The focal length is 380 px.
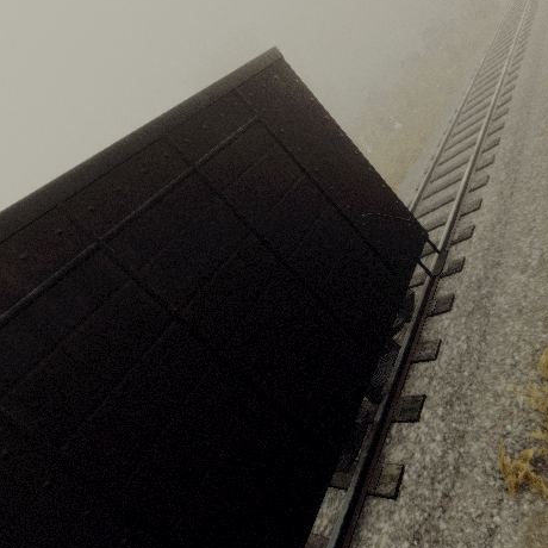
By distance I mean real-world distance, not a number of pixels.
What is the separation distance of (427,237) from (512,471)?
3.44 metres

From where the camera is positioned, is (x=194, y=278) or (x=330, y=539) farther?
(x=330, y=539)

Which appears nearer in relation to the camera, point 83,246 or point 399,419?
point 83,246

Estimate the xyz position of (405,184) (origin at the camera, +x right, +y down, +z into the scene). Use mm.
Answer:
(4736, -3256, 13916)

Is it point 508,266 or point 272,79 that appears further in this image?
point 508,266

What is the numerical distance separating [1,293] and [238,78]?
3.63 meters

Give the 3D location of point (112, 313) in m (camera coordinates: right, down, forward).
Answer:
(-1.30, 0.32, 3.04)

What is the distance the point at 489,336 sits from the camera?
5.50 m

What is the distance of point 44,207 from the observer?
2.95m

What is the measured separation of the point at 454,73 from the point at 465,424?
24.3m

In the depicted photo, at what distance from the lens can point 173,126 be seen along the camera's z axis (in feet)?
12.9

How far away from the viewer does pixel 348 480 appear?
505 cm

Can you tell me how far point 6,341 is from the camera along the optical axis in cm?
258

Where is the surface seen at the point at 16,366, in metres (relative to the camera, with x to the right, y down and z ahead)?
(-1.77, 0.63, 2.56)

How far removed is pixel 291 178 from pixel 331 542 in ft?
14.0

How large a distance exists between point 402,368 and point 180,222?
4.11m

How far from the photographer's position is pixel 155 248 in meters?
3.43

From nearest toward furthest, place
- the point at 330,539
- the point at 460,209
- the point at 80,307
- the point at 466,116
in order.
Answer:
the point at 80,307
the point at 330,539
the point at 460,209
the point at 466,116

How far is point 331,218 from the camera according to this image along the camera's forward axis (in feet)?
16.3

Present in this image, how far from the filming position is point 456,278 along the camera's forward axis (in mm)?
6870

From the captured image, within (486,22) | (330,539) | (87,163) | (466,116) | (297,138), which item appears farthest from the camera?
(486,22)
